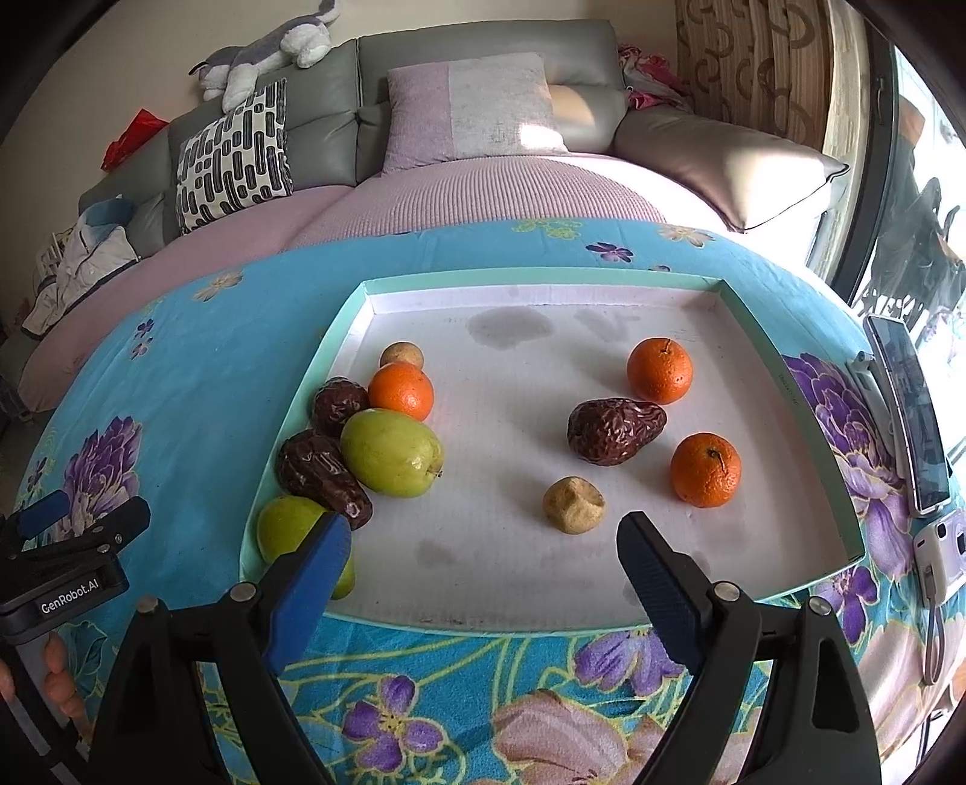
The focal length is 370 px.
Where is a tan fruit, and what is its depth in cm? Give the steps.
Location: (574, 505)
Opposite edges: (553, 526), (594, 485)
Size in pixels = sqrt((594 - 553)^2 + (526 - 485)^2) = 58 px
Real size ≈ 2.4 cm
Depth = focal length * real size / size in pixels = 370 * 2.4 / 58 = 15.3 cm
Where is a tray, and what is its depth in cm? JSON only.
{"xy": [704, 352], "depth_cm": 22.2}
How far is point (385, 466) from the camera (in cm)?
15.3
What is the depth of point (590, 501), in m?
0.143
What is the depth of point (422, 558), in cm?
15.4
